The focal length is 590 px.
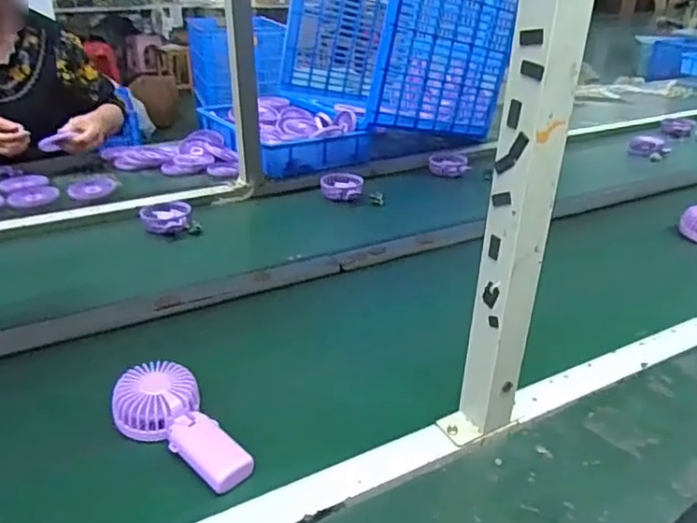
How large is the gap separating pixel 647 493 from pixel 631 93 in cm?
229.0

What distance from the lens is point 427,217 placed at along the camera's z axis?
128.2 centimetres

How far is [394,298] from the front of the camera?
879 mm

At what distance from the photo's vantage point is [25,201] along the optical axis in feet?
4.10

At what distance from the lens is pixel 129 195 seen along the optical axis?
1.29 metres

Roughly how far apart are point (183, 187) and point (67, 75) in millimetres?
537

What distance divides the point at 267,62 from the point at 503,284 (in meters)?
1.47

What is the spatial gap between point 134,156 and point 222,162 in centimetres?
23.9

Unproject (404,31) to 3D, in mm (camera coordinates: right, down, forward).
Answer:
(133, -552, 1422)

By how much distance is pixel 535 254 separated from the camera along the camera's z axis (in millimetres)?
546

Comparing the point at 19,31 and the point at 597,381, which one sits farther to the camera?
the point at 19,31

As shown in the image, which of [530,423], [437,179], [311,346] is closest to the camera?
[530,423]

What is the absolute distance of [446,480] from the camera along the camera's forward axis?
1.912ft

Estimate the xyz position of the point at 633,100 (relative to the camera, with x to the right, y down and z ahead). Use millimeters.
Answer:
(1185, -669, 2464)

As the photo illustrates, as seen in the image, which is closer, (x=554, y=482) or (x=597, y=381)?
(x=554, y=482)

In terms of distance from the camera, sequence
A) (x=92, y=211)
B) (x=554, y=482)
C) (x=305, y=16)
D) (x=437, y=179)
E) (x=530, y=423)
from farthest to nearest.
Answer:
(x=305, y=16) > (x=437, y=179) > (x=92, y=211) > (x=530, y=423) > (x=554, y=482)

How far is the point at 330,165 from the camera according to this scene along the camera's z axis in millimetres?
1444

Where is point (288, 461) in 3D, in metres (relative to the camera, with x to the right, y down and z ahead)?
(-0.072, 0.241, 0.713)

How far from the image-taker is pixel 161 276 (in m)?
0.99

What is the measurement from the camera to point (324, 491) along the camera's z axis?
1.833 ft

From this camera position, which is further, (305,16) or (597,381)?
(305,16)

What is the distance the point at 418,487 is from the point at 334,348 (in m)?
0.25

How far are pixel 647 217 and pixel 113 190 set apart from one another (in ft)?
4.06
